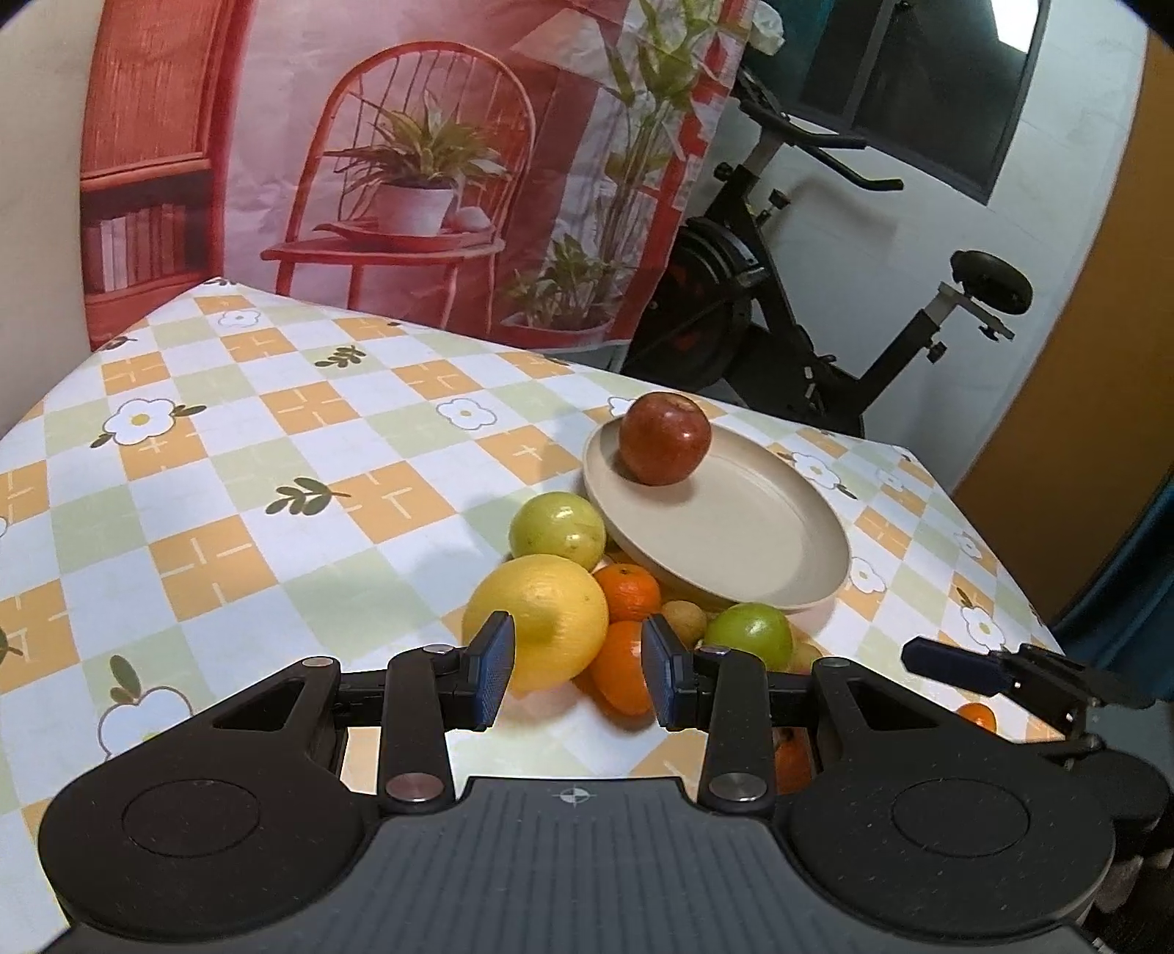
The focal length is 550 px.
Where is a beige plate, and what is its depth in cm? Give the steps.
Location: (743, 531)
Opposite edges: (588, 441), (838, 589)
Apparent size = sqrt((838 - 588)^2 + (589 - 441)^2) = 291 px
Real size ≈ 18.8 cm
Distance = focal length * real size / apparent size = 550 * 18.8 / 291 = 35.5 cm
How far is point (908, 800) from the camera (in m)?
0.049
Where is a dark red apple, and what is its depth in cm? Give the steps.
Location: (666, 435)
Opposite edges: (629, 470), (696, 404)
Apparent size = sqrt((696 - 629)^2 + (470 - 404)^2) = 94 px
Real size ≈ 6.4 cm
Distance = focal length * real size / apparent size = 550 * 6.4 / 94 = 37.4 cm
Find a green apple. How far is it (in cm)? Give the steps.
Location: (560, 525)
Opposite edges: (513, 519), (605, 536)
Apparent size = sqrt((605 - 513)^2 + (536 - 519)^2) = 94 px
Real size ≈ 4.6 cm
Distance = focal length * real size / apparent size = 550 * 4.6 / 94 = 26.9 cm
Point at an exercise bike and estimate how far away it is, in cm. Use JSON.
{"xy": [698, 336], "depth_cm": 137.2}
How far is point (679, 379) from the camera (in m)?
1.455
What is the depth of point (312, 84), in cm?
51.0
